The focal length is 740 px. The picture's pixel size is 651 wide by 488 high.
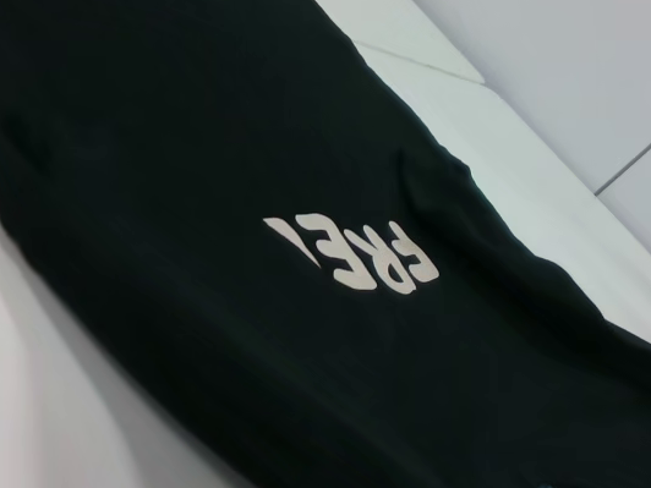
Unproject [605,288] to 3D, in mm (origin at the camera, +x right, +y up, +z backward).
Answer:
(252, -40, -689)

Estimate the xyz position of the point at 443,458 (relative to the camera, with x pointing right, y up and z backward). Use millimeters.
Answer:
(51, -93, -326)

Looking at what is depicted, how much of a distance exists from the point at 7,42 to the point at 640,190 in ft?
2.541

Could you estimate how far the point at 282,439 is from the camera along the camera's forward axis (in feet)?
0.807

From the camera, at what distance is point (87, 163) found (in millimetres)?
311

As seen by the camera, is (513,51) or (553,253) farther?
(513,51)

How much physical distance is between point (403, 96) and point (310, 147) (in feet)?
0.909

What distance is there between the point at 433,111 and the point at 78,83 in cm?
44.8

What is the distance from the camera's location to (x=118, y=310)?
0.828 feet

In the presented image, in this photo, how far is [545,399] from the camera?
41.9 centimetres

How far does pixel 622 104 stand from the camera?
922 millimetres

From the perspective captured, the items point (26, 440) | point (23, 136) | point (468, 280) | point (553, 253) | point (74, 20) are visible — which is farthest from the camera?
point (553, 253)

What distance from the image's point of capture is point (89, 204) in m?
0.287

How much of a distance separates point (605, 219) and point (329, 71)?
1.519ft

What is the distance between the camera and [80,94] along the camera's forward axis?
344mm

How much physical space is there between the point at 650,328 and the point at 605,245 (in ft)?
0.441

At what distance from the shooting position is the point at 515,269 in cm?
48.5

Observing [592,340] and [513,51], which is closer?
[592,340]

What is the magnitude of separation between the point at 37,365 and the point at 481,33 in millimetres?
902

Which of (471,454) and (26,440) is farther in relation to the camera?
(471,454)

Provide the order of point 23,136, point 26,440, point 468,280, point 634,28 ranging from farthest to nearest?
point 634,28 > point 468,280 > point 23,136 > point 26,440

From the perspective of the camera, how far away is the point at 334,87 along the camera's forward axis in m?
0.548

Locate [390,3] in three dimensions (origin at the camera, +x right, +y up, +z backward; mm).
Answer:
(82, 305, -960)
